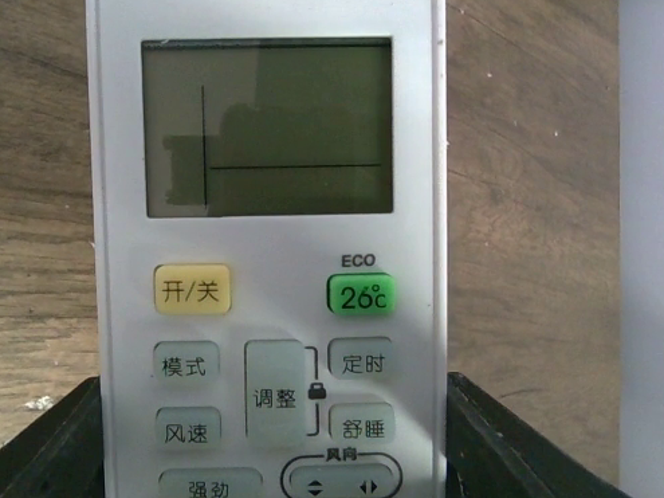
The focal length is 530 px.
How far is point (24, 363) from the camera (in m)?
0.20
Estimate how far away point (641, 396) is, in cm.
55.0
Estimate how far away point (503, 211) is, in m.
0.41
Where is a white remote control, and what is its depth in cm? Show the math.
Pixel: (267, 73)
Edge pixels: (95, 238), (445, 234)
Size in pixels = sqrt((445 - 95)**2 + (238 - 234)**2) = 350 px
Physical size ~ 5.3 cm
Depth = focal length * physical size / size in pixels = 530 * 5.3 / 350 = 8.0 cm
